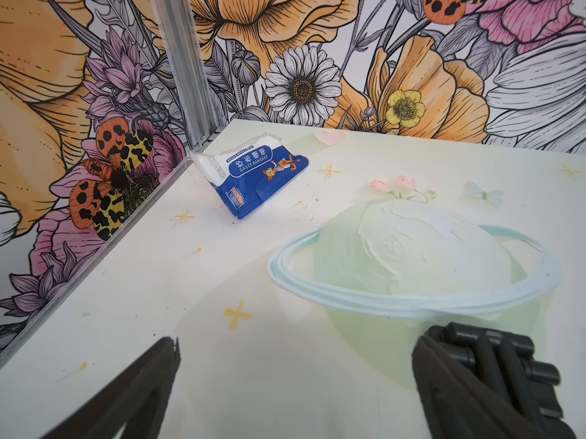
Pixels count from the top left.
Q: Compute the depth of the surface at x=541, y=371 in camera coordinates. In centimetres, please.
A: 15.7 cm
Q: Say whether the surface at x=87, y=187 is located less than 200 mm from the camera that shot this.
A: no
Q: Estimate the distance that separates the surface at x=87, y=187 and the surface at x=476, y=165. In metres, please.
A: 0.500 m
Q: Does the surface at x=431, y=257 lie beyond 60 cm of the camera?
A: no
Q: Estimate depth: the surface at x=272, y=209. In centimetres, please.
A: 29.4 cm
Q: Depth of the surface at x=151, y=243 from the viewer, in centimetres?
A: 26.2 cm
